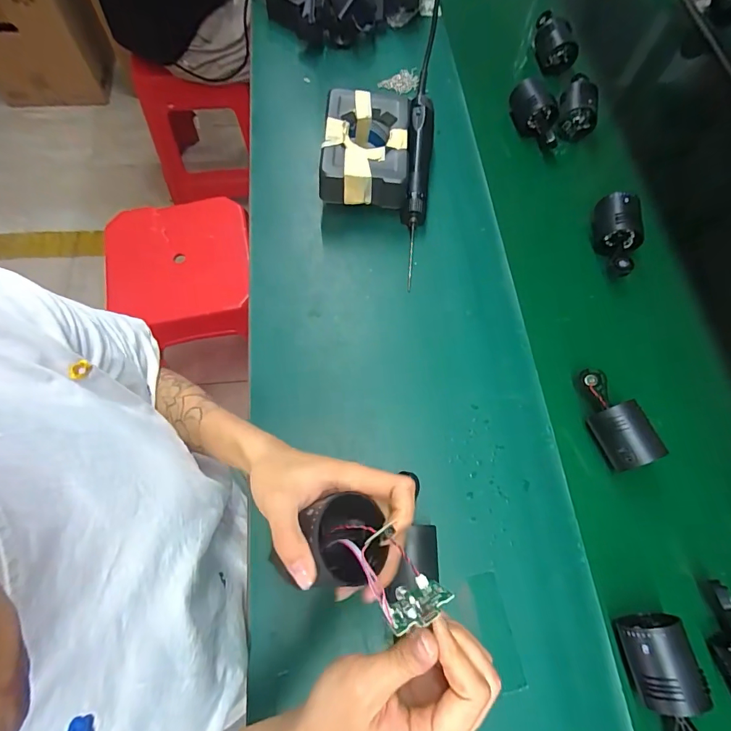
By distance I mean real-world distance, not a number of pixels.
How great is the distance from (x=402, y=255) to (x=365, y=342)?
5.42 inches

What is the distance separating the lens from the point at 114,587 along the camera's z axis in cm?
22.7

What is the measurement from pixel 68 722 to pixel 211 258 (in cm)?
80.3

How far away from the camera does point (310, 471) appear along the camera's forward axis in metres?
0.280

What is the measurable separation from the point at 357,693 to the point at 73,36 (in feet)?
7.414

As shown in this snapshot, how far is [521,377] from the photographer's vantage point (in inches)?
19.60

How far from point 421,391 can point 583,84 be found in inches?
22.71

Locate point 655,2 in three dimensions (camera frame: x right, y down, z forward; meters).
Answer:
(0.707, -0.883, 1.005)

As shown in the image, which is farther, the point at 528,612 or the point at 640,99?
the point at 640,99

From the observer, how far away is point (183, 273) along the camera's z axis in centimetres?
86.6

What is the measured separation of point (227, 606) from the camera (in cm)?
36.0

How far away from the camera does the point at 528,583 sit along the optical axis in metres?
0.418

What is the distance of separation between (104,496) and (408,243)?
45.9cm

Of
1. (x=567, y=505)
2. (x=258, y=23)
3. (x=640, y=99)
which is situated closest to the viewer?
(x=567, y=505)

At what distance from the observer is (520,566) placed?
0.423m

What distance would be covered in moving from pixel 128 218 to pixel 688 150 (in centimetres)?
128.7

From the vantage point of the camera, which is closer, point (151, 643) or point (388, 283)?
point (151, 643)

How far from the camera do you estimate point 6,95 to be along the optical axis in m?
1.744

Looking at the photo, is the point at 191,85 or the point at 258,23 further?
the point at 191,85

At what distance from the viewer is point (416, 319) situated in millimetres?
527

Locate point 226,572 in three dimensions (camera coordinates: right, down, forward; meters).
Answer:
(-0.129, 0.193, 0.385)

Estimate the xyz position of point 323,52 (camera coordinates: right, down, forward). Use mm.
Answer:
(-74, -556, 733)

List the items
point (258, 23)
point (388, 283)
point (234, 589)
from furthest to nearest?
point (258, 23) > point (388, 283) > point (234, 589)
